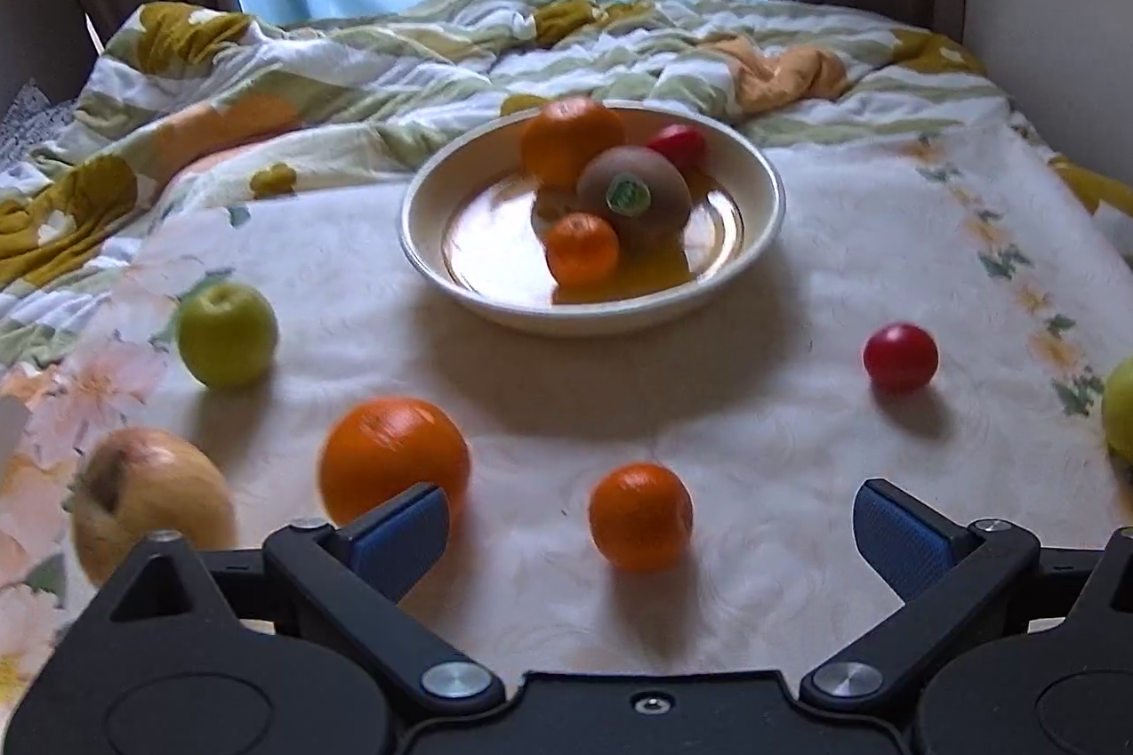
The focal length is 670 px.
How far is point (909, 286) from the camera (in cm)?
33.0
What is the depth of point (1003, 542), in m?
0.089
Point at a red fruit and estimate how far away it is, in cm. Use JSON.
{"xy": [900, 356], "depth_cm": 26.8}
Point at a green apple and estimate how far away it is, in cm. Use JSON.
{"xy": [227, 333], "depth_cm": 25.6}
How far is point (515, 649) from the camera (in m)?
0.201
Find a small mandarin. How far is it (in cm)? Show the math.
Pixel: (640, 516)
Edges: (640, 462), (640, 574)
Size in the image = 574 - 462 = 112 px
Real size: about 3.8 cm
Distance = focal length * real size / size in the image = 670 * 3.8 / 112 = 22.7 cm
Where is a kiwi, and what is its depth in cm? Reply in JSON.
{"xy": [636, 194], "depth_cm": 31.3}
